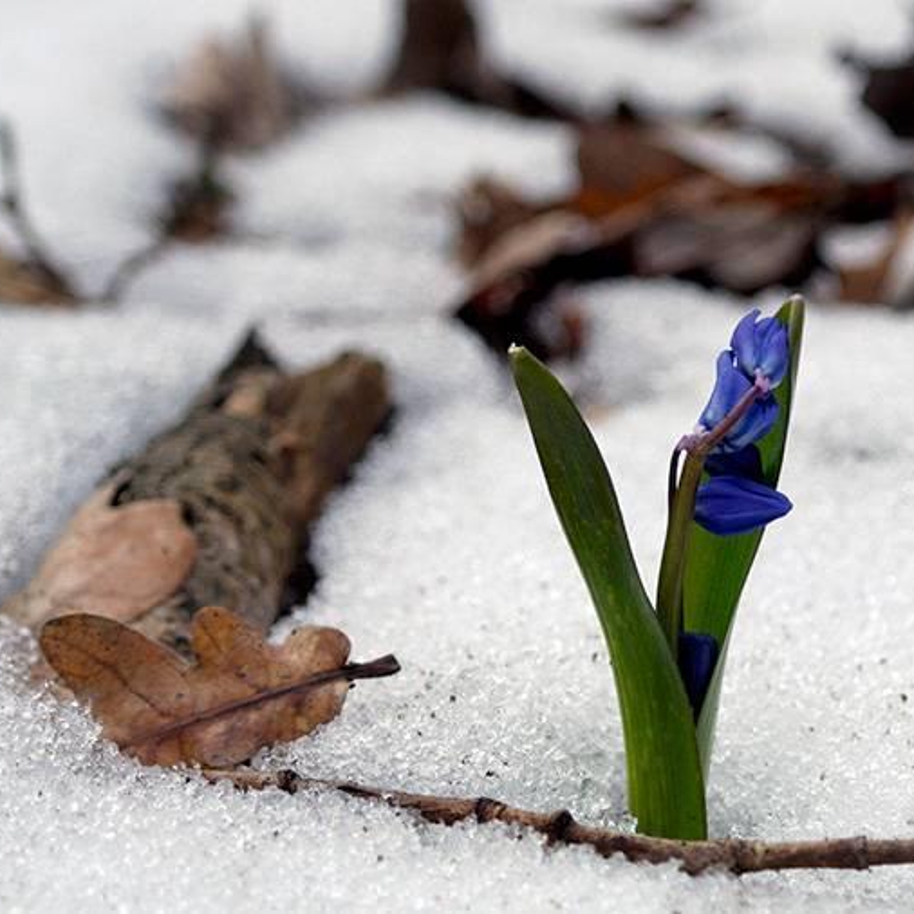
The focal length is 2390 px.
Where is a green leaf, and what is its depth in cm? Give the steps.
Pixel: (618, 611)
Edges: (524, 351), (690, 839)
Span in the image = sqrt((690 - 524)^2 + (839 - 351)^2) = 515 px
Real span: about 9.2 cm
Distance = focal length * real span / span in the image = 2390 * 9.2 / 515 = 42.7 cm
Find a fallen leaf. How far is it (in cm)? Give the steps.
Pixel: (205, 690)
Edges: (60, 680), (392, 672)
Span in the image = sqrt((392 - 60)^2 + (680 - 672)^2) = 332 px
Real span: about 6.7 cm
Distance = focal length * real span / span in the image = 2390 * 6.7 / 332 = 48.2 cm
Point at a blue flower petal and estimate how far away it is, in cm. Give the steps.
Pixel: (737, 506)
Edges: (694, 506), (792, 504)
Span in the image = sqrt((792 - 694)^2 + (506 - 504)^2) = 98 px
Real span: about 1.7 cm
Distance = focal length * real span / span in the image = 2390 * 1.7 / 98 = 41.5 cm
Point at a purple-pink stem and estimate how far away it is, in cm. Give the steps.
Pixel: (687, 512)
Edges: (672, 656), (759, 378)
Span in the image = sqrt((759 - 672)^2 + (656 - 378)^2) = 291 px
Real span: about 5.1 cm
Distance = focal length * real span / span in the image = 2390 * 5.1 / 291 = 41.9 cm
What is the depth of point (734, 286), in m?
0.757
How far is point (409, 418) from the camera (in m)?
0.661
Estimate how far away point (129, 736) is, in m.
0.474
